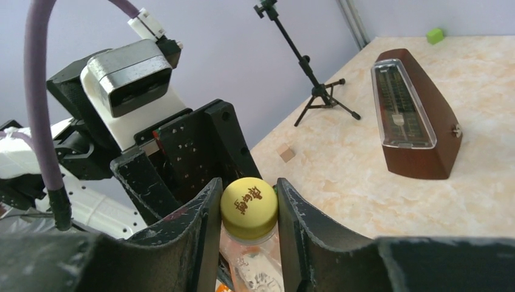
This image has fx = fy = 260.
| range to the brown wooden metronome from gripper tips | 13 in. |
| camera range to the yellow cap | 5 in. |
